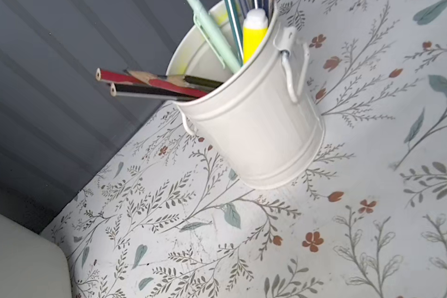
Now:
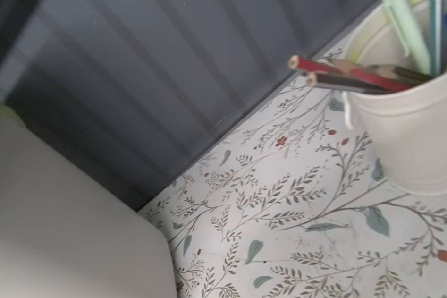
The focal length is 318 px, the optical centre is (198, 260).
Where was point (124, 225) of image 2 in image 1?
[8, 243]
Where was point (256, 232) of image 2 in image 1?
[142, 237]
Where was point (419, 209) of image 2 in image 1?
[261, 202]
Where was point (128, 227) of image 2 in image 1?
[14, 244]
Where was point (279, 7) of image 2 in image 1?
[149, 27]
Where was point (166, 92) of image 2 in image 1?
[53, 109]
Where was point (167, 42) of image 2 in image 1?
[43, 61]
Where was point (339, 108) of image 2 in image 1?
hidden
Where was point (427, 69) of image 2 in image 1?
hidden
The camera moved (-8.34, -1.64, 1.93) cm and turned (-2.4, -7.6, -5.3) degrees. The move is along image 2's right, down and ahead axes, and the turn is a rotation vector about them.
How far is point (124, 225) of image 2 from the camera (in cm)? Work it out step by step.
In image 1: (8, 243)
Lens distortion: small
Corrected for the turn = (8, 243) rotated by (2.4, 7.6, 5.3) degrees = (63, 217)
Disparity in x = 63 - 124 = -61 px
Pixels from centre = 63 - 198 = -135 px
Depth = (focal length × move right - pixels from centre × move ahead) / disparity = (318 × (-8.34) - (-135) × 1.93) / (-61) = (-2652.12 - (-260.55)) / (-61) = -2391.57 / (-61) = 39.2 cm
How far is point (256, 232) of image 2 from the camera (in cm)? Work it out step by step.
In image 1: (142, 237)
Lens distortion: small
Corrected for the turn = (142, 237) rotated by (2.4, 7.6, 5.3) degrees = (187, 221)
Disparity in x = 187 - 256 = -69 px
Pixels from centre = 187 - 198 = -11 px
Depth = (focal length × move right - pixels from centre × move ahead) / disparity = (318 × (-8.34) - (-11) × 1.93) / (-69) = (-2652.12 - (-21.23)) / (-69) = -2630.89 / (-69) = 38.1 cm
